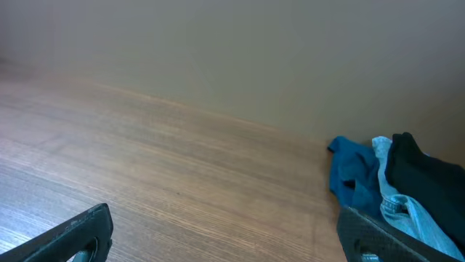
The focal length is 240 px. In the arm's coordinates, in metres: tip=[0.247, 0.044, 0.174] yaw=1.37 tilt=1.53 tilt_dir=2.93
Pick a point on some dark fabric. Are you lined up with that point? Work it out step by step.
Dark fabric: pixel (426, 178)
Where the gripper would land, going straight down: below the picture
Error right in the picture ~ 0.351 m
Error up in the picture ~ 0.242 m
Picture right, in the arm's axes = (cos(yaw), sin(yaw)) = (cos(1.37), sin(1.37)) = (0.199, 0.980)
Picture up, in the arm's axes = (-sin(yaw), cos(yaw)) = (-0.980, 0.199)
Move = error right * picture right + error up * picture up = 0.351 * (0.199, 0.980) + 0.242 * (-0.980, 0.199) = (-0.167, 0.392) m
Target = tip + move = (0.247, 0.044) + (-0.167, 0.392) = (0.080, 0.436) m
Length of the move = sqrt((-0.167)**2 + 0.392**2) = 0.426 m
Lined up (within 0.02 m)? 0.426 >= 0.02, so no
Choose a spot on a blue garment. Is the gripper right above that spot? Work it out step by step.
Blue garment: pixel (354, 185)
Where the gripper would land, going straight down: below the picture
Error right in the picture ~ 0.236 m
Error up in the picture ~ 0.243 m
Picture right, in the arm's axes = (cos(yaw), sin(yaw)) = (cos(1.37), sin(1.37)) = (0.199, 0.980)
Picture up, in the arm's axes = (-sin(yaw), cos(yaw)) = (-0.980, 0.199)
Move = error right * picture right + error up * picture up = 0.236 * (0.199, 0.980) + 0.243 * (-0.980, 0.199) = (-0.191, 0.280) m
Target = tip + move = (0.247, 0.044) + (-0.191, 0.280) = (0.056, 0.324) m
Length of the move = sqrt((-0.191)**2 + 0.280**2) = 0.339 m
Lined up (within 0.02 m)? 0.339 >= 0.02, so no
